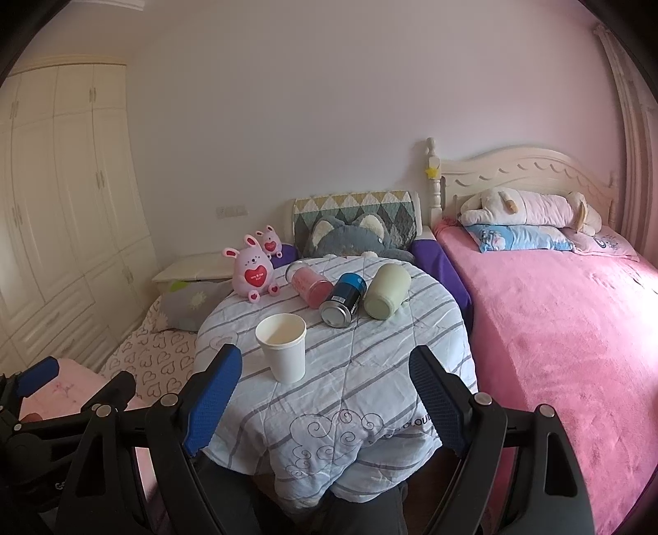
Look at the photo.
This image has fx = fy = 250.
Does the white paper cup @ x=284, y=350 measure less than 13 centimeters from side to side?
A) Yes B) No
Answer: A) Yes
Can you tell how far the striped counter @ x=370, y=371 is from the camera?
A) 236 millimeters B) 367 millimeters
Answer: B) 367 millimeters
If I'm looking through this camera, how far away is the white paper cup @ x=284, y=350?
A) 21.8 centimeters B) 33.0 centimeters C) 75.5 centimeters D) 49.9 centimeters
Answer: B) 33.0 centimeters
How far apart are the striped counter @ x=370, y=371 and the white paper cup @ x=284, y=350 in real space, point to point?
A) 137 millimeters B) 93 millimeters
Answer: A) 137 millimeters
